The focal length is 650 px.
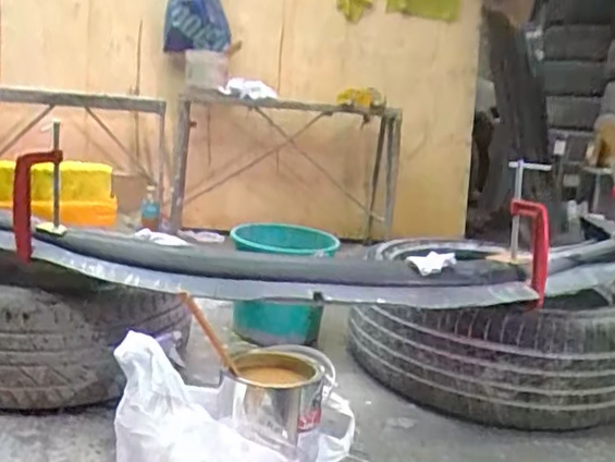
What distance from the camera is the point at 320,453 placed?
3.273ft

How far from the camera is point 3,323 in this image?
1.111m

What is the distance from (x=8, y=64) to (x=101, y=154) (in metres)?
0.453

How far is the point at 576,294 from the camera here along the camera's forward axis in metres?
1.337

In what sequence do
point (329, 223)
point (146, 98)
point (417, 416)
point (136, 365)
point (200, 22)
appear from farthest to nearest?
point (329, 223) > point (146, 98) > point (200, 22) > point (417, 416) > point (136, 365)

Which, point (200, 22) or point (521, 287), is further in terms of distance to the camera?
point (200, 22)

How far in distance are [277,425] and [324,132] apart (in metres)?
1.520

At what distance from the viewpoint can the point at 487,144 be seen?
101.51 inches

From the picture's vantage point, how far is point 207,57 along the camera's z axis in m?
2.140

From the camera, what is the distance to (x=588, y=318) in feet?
4.202

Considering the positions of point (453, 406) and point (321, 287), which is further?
point (453, 406)

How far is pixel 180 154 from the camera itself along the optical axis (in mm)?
2289

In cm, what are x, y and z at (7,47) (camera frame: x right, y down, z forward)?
(-108.1, -66.0, 230.2)

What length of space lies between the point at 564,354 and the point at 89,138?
5.875ft

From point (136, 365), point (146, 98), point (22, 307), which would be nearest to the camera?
point (136, 365)

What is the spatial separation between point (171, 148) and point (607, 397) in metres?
1.578

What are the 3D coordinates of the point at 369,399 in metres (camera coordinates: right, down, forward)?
(0.132, 0.358, 1.385)

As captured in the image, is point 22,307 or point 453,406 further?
point 453,406

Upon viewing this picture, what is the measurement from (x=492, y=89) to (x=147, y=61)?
3.830 feet

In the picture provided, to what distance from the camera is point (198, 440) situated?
0.899 metres

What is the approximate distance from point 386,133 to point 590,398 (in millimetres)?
1134

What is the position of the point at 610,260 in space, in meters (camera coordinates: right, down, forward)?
(0.658, 0.065, 1.431)

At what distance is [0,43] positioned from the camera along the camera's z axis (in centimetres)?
229.8
